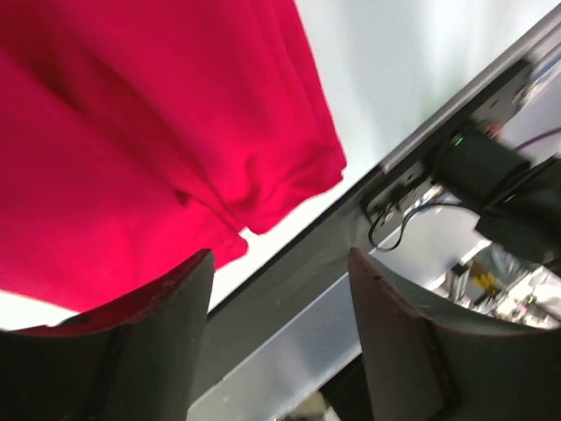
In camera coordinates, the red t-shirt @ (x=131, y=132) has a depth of 0.138 m.
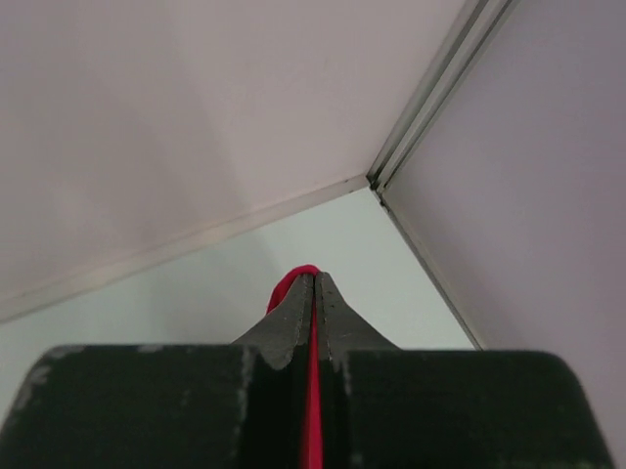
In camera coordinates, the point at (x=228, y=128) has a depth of 0.349 m.
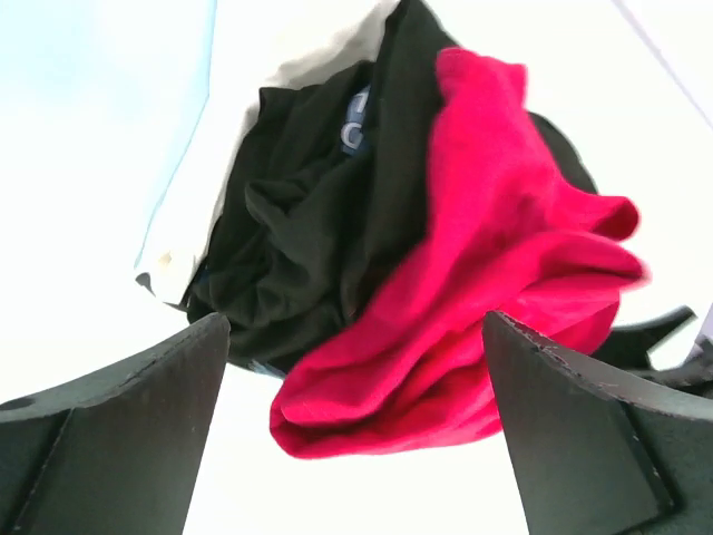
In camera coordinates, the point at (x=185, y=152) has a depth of 0.222 m.
